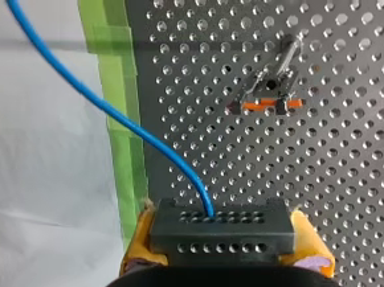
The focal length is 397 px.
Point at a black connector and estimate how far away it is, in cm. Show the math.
Position in the image: (224, 238)
Edge pixels: (150, 232), (293, 232)
Size in pixels = 293 - 150 = 143 px
Physical size ≈ 4.0 cm
Depth = focal length * physical size / size in pixels = 397 * 4.0 / 143 = 11.1 cm
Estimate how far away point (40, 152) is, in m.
0.50
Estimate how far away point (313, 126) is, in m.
0.38
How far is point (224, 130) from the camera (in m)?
0.41
